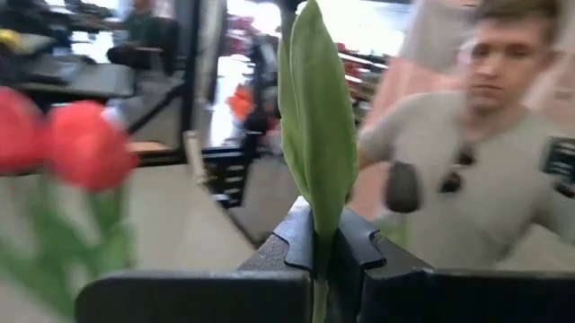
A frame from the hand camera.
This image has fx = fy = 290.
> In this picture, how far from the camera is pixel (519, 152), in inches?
24.6 inches
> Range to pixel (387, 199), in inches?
10.5 inches
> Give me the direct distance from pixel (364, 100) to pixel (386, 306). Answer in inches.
161.9 inches
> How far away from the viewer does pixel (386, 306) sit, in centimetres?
5.0 centimetres
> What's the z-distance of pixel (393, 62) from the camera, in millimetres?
2072 millimetres
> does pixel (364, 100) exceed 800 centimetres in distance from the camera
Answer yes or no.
No
